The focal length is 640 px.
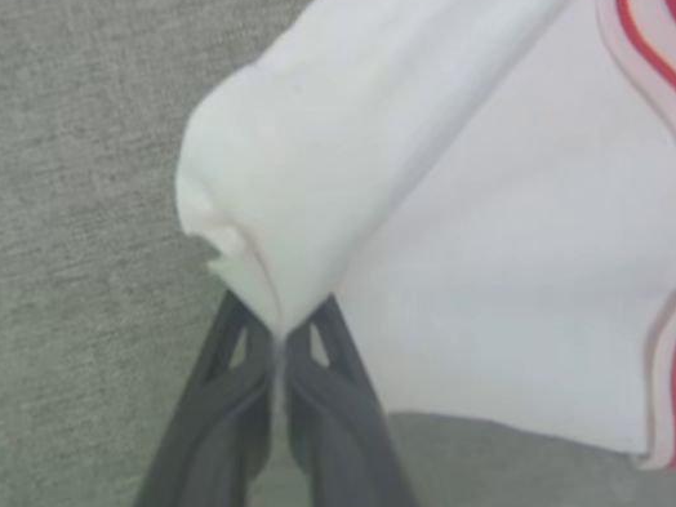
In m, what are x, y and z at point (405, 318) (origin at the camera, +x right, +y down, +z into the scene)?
(0.014, 0.014, 0.134)

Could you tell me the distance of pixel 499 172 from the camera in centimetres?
13.9

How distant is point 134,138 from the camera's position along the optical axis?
5.18 inches

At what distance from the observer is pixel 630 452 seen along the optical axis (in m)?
0.141

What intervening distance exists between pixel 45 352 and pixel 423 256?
80mm

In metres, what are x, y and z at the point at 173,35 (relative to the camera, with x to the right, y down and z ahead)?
(-0.036, -0.048, 0.136)

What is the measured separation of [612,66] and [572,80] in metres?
0.010

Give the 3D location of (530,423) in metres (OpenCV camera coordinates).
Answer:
(0.041, 0.037, 0.138)

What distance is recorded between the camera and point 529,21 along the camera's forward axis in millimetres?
142

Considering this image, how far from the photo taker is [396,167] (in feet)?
0.424

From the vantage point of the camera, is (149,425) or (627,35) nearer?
(149,425)

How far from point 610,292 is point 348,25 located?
0.265 ft

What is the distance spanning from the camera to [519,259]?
0.448 feet

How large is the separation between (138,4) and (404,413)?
0.106 m

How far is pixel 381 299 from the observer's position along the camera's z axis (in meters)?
0.133

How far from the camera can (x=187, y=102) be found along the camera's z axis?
0.438ft

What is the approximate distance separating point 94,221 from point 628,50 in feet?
0.409

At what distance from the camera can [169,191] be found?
131 mm

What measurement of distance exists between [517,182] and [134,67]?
0.086 metres
